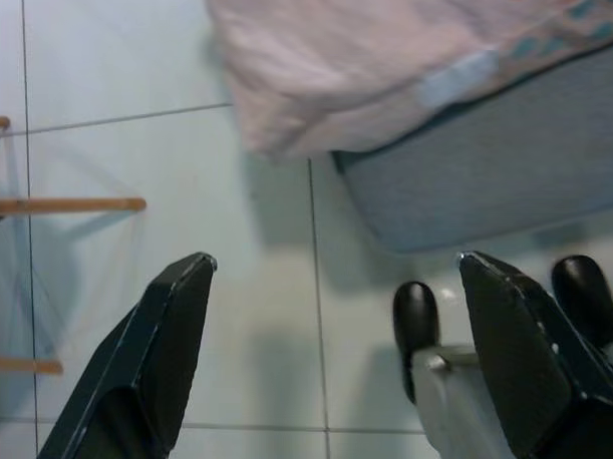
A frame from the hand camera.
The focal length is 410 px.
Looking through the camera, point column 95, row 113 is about 82.4 cm away.
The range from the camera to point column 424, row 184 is 32.4 cm.
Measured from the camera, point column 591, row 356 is 7.0 cm away.
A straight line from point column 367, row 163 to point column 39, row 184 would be 77.3 cm long.
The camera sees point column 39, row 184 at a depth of 83.4 cm.
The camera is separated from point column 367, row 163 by 34.5 cm.
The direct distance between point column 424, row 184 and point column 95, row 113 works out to 75.0 cm.
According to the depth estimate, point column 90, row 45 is 84.9 cm from the camera.
